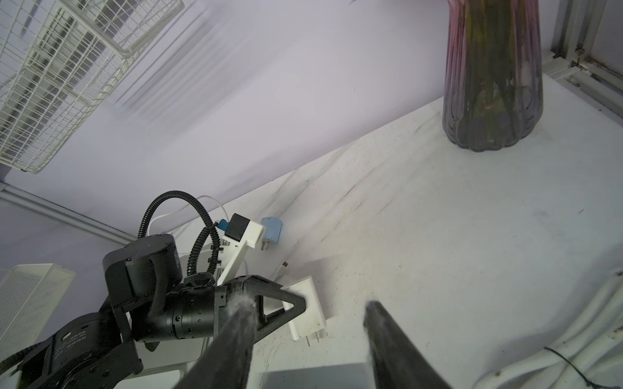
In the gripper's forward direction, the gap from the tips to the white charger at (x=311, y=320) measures 11.3 centimetres.
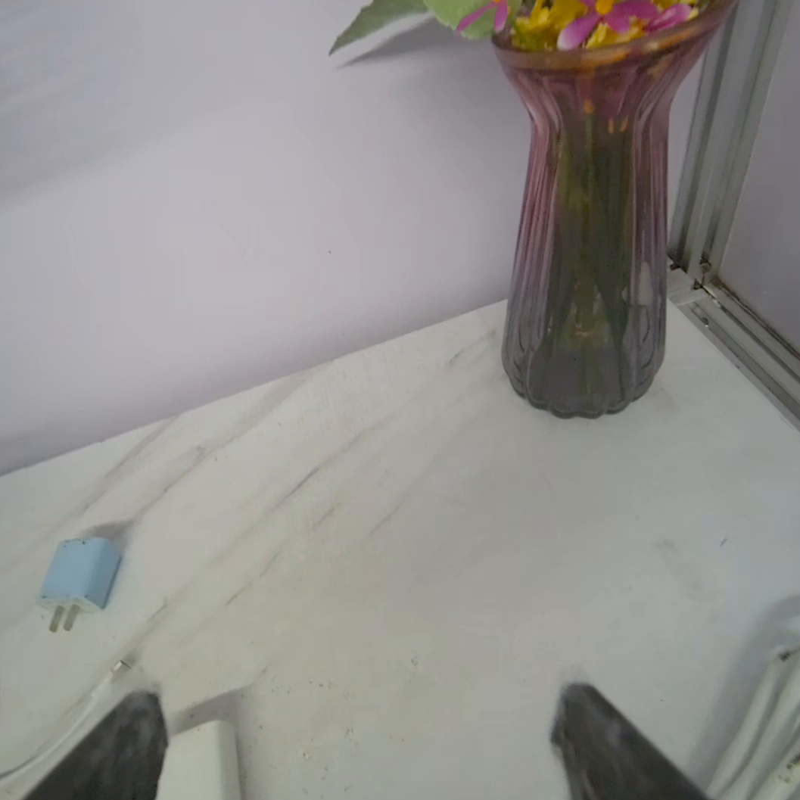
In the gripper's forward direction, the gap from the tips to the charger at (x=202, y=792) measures 9.5 centimetres.
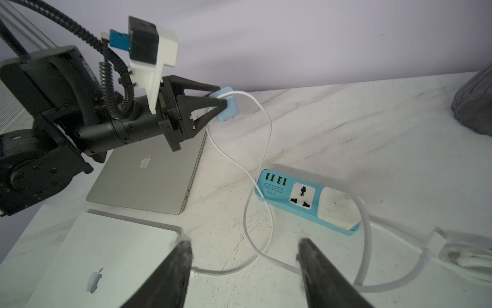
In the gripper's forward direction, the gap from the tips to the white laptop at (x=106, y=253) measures 16.7 centimetres.
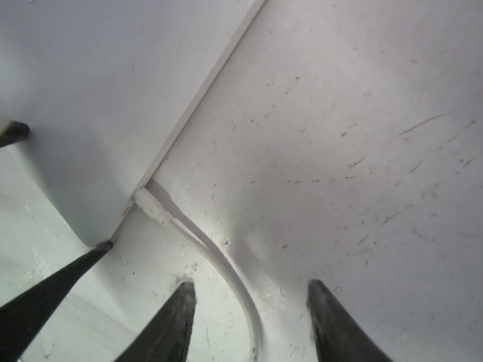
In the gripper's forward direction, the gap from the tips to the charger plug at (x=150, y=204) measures 4.9 centimetres.
